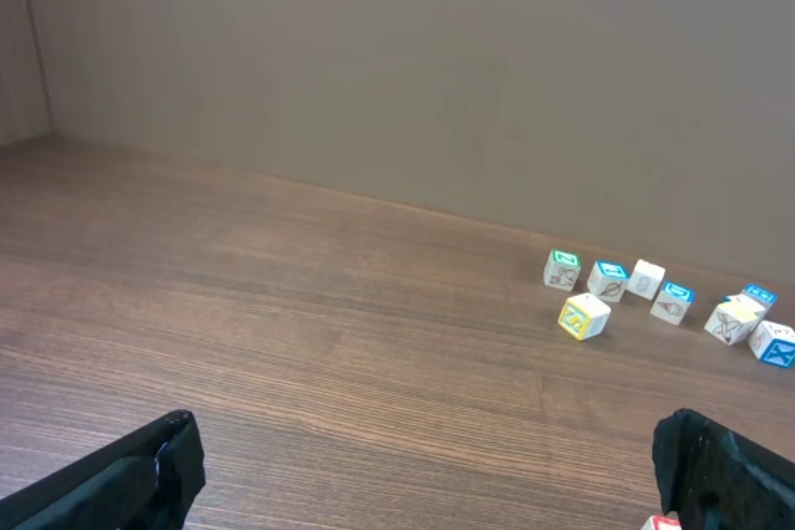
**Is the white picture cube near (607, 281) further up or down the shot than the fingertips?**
In the shot, the white picture cube near (607, 281) appears further up.

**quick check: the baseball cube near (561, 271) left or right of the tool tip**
Easy: right.

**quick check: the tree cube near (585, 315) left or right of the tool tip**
Easy: right.

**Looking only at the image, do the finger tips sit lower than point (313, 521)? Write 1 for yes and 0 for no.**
0.

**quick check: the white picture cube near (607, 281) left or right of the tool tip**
Easy: right.

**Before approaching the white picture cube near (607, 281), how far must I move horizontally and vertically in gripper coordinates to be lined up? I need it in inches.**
Move the gripper 6.9 inches right and 6.3 inches down.

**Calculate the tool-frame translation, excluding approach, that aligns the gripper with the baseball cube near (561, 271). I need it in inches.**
To center the baseball cube near (561, 271) on the tool axis, the gripper moves 5.1 inches right and 6.0 inches down.

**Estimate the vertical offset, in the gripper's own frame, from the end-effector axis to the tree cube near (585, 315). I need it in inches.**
The TCP, moving up or down in the gripper's own frame to center on the tree cube near (585, 315), needs to go 6.1 inches down.

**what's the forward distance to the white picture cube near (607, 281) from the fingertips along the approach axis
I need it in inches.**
That'd be 14.5 inches.

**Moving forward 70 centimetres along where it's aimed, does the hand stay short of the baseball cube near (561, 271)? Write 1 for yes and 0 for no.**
0

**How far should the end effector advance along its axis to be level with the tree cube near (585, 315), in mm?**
Estimated 293 millimetres.

